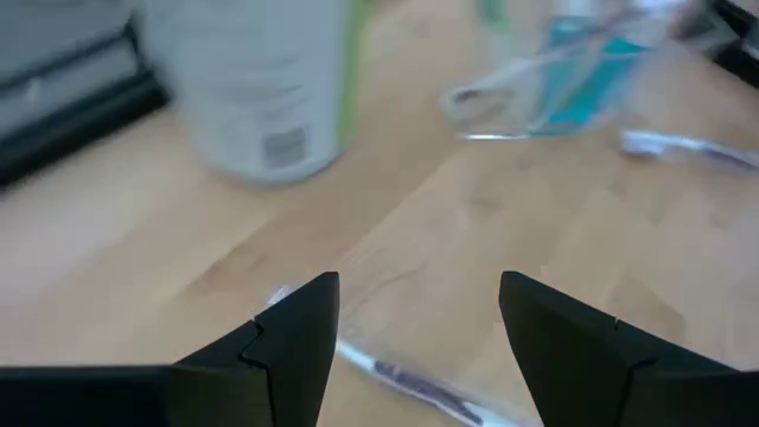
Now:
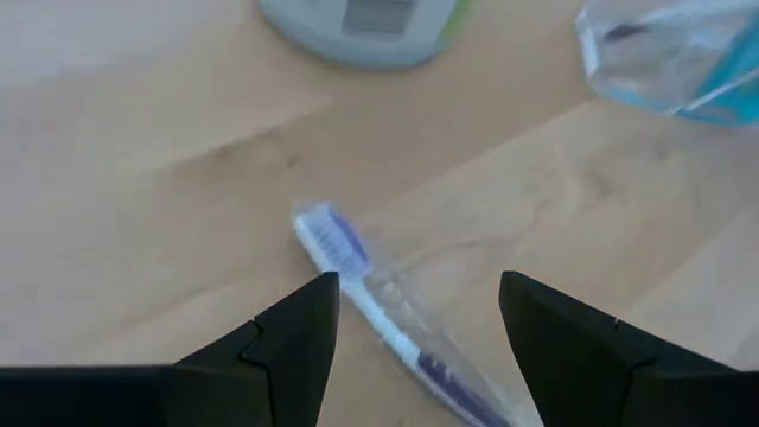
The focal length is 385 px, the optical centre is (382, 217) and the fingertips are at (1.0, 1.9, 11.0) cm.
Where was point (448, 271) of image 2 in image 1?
[382, 302]
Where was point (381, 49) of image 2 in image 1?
[295, 169]
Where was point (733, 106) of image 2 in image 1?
[566, 118]
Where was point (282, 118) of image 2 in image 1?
[245, 234]
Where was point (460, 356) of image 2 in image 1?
[404, 360]
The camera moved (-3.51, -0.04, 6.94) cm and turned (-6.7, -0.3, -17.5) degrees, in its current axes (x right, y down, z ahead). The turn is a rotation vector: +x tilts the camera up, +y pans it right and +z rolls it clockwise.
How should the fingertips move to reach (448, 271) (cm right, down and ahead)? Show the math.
Match in image 1: (382, 302)
Lens distortion: small
Without the rotation = (382, 302) rotated by (6.7, 0.3, 17.5) degrees = (366, 253)
Shift in x = 366 - 448 = -82 px
Pixels from centre = 366 - 382 = -16 px
Depth = (focal length × move right - pixels from centre × move ahead) / shift = (385 × (-3.51) - (-16) × 6.94) / (-82) = (-1351.35 - (-111.04)) / (-82) = -1240.31 / (-82) = 15.1 cm
Right of the camera = (x - centre x) × depth / focal length = (448 - 382) × 15.1 / 385 = 2.6 cm
Down from the camera = (y - centre y) × depth / focal length = (271 - 217) × 15.1 / 385 = 2.1 cm
Offset = (right, down, depth) - fingertips = (2.6, 2.1, 15.1) - (1.0, 1.9, 11.0) = (1.6, 0.2, 4.1) cm
Between the fingers? no
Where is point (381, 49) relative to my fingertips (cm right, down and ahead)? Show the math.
Match in image 1: (295, 169)
Lens distortion: small
Without the rotation = (295, 169) rotated by (6.7, 0.3, 17.5) degrees = (321, 99)
Shift in x = 321 - 381 = -60 px
Pixels from centre = 321 - 382 = -61 px
Depth = (focal length × move right - pixels from centre × move ahead) / shift = (385 × (-3.51) - (-61) × 6.94) / (-60) = (-1351.35 - (-423.34)) / (-60) = -928.01 / (-60) = 15.5 cm
Right of the camera = (x - centre x) × depth / focal length = (381 - 382) × 15.5 / 385 = 0.0 cm
Down from the camera = (y - centre y) × depth / focal length = (49 - 217) × 15.5 / 385 = -6.8 cm
Offset = (right, down, depth) - fingertips = (0.0, -6.8, 15.5) - (1.0, 1.9, 11.0) = (-1.0, -8.7, 4.5) cm
Between the fingers? no
